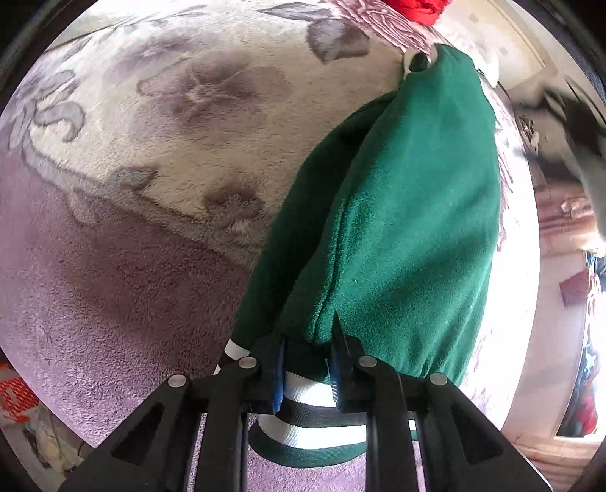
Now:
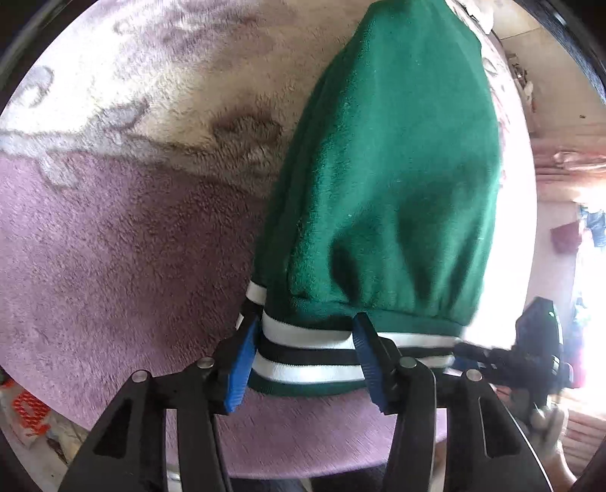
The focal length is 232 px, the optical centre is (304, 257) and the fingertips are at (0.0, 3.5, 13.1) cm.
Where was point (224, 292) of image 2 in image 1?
[201, 339]
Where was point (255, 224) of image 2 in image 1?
[233, 287]
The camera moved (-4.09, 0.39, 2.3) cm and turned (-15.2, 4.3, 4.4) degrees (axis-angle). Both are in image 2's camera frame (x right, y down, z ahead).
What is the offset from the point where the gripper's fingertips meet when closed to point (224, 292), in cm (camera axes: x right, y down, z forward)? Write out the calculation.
In image 1: (201, 339)
Lens distortion: too large to triangulate
Estimated depth ≈ 16.1 cm
Right of the camera ≈ -5.8 cm
Down from the camera ≈ 2.6 cm
From the fingertips = (right, down, depth) - fingertips = (-5.8, 2.6, 16.1) - (0.0, 3.5, 13.1) = (-5.8, -0.9, 3.0) cm
Between the fingers? no
